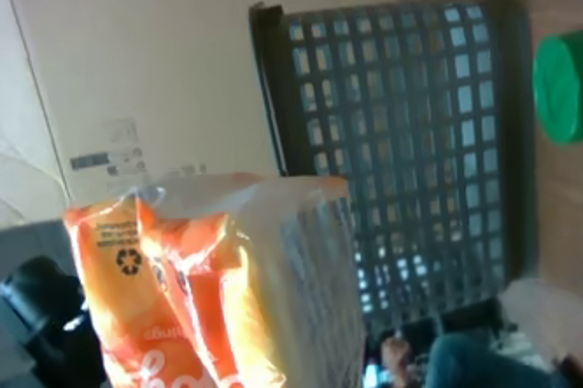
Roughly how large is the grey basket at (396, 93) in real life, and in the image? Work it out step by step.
True size ≈ 35.8 cm
Edge pixels: (389, 6), (401, 324)
Size in pixels = sqrt((401 - 389)^2 + (324 - 6)^2) = 318 px
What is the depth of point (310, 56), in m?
0.552
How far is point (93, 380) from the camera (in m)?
0.539
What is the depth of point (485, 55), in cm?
57.0
